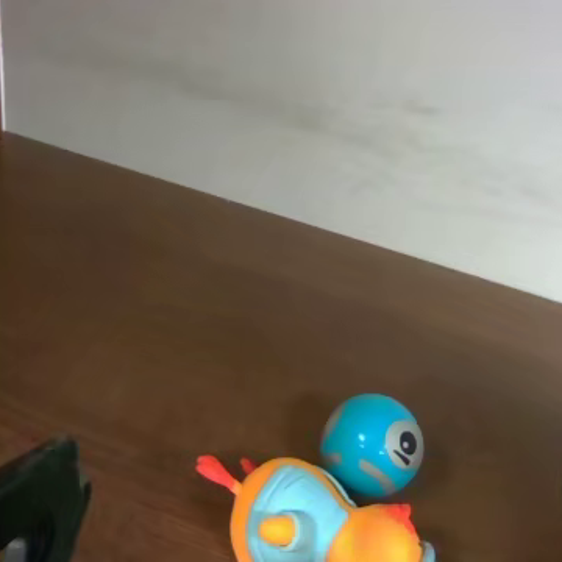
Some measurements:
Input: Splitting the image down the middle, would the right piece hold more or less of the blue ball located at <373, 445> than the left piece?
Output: more
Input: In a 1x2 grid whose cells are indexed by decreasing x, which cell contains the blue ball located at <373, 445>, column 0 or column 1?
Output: column 0
